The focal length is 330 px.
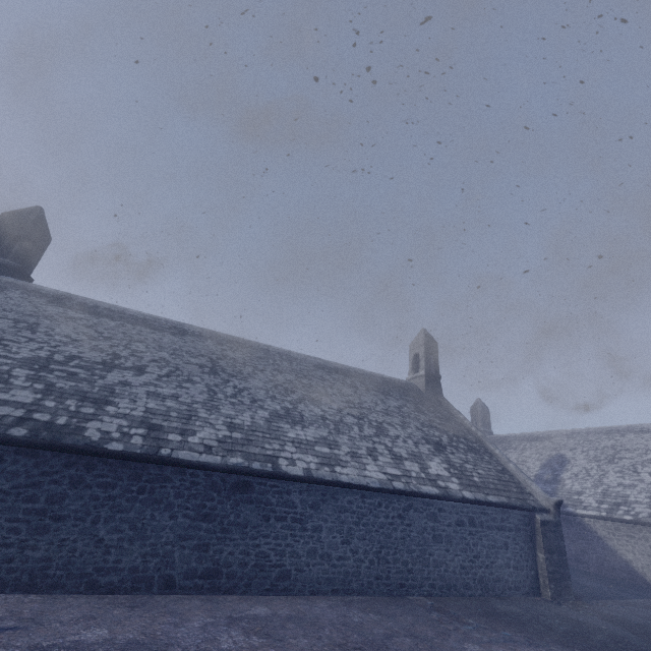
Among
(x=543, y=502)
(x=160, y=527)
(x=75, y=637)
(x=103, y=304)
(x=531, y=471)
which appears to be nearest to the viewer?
(x=75, y=637)

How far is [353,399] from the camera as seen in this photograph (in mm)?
15508

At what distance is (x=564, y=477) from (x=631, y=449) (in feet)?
14.9

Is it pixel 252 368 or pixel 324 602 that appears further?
pixel 252 368

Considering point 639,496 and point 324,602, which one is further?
point 639,496

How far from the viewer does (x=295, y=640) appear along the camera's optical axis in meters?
6.29

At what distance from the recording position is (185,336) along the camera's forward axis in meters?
15.5

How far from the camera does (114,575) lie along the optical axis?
7383 mm

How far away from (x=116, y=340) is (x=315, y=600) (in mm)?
11281

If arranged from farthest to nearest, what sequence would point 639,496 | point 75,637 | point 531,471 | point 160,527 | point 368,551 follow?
point 531,471 → point 639,496 → point 368,551 → point 160,527 → point 75,637

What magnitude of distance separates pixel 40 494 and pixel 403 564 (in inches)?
392

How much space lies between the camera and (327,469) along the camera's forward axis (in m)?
10.3

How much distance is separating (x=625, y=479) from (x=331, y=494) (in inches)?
820

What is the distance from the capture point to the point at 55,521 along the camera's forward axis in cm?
730

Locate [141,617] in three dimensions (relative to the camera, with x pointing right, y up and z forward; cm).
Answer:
(-360, -573, 638)

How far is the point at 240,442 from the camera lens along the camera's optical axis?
996 centimetres

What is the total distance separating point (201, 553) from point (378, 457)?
6.41 metres

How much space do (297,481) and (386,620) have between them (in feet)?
12.5

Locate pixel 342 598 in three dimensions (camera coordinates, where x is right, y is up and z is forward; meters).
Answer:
(0.46, -7.48, 8.91)

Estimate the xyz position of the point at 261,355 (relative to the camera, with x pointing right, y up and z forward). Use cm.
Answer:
(-323, -153, 1655)

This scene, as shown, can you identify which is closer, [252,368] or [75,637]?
[75,637]

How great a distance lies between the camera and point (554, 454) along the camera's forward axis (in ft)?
83.7

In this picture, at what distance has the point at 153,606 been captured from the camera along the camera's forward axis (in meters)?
6.93
